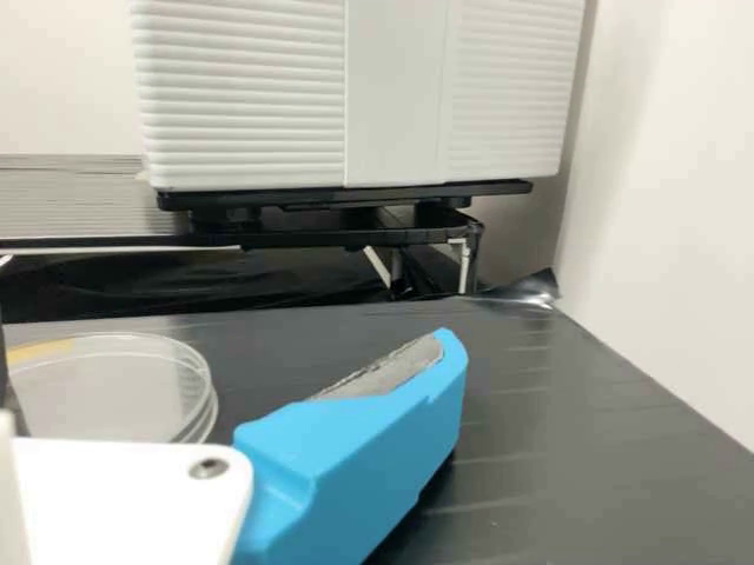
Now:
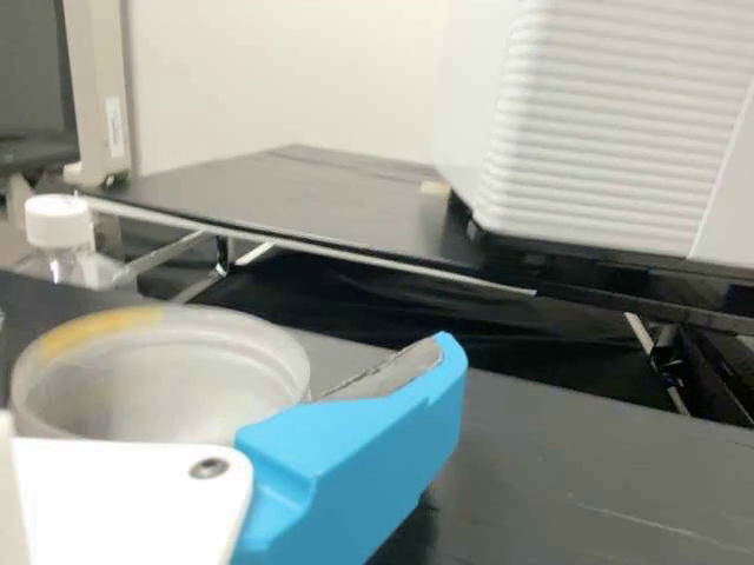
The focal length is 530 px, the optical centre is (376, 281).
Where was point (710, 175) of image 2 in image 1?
[340, 110]
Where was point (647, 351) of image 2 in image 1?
[388, 287]
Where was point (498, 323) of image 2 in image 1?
[259, 295]
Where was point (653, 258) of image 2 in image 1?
[319, 191]
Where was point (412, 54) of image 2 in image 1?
[120, 44]
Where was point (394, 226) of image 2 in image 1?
[97, 214]
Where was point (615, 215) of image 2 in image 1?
[273, 158]
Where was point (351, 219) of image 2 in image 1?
[45, 215]
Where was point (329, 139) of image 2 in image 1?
[46, 146]
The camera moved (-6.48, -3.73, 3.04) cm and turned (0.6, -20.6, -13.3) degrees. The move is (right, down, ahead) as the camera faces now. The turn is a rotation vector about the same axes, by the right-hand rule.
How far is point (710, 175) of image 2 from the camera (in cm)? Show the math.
Same point in image 1: (340, 110)
Lens distortion: small
With the camera's turn undone = (340, 110) rotated by (-0.6, 20.6, 13.3) degrees = (576, 126)
Disparity in x = 576 - 710 = -134 px
Pixels from centre = 576 - 376 = 200 px
Depth = (focal length · move right - pixels from centre · move ahead) / disparity = (530 · (-6.48) - 200 · 3.04) / (-134) = (-3434.4 - 608) / (-134) = -4042.4 / (-134) = 30.2 cm
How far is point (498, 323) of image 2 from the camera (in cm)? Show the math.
Same point in image 1: (259, 295)
Lens distortion: small
With the camera's turn undone = (259, 295) rotated by (-0.6, 20.6, 13.3) degrees = (449, 295)
Disparity in x = 449 - 498 = -49 px
Pixels from centre = 449 - 376 = 73 px
Depth = (focal length · move right - pixels from centre · move ahead) / disparity = (530 · (-6.48) - 73 · 3.04) / (-49) = (-3434.4 - 221.92) / (-49) = -3656.32 / (-49) = 74.6 cm
